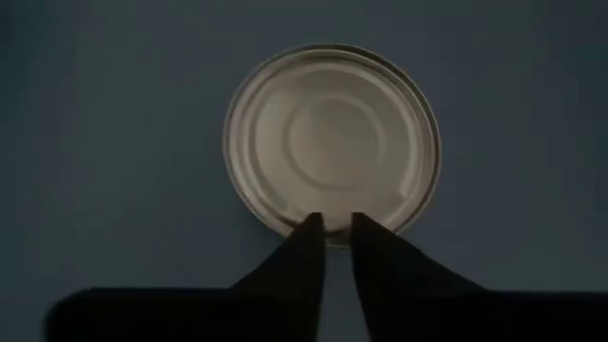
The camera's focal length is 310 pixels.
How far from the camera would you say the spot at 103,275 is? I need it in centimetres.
Roughly 13.0 cm from the viewpoint.
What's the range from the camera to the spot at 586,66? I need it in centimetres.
Looks like 18.6 cm.
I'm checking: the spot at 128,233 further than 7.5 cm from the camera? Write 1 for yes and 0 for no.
1
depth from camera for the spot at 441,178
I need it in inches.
It's about 6.2 in away.
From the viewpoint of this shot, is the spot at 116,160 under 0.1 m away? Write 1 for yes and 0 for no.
0
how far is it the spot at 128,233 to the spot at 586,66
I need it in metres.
~0.269 m
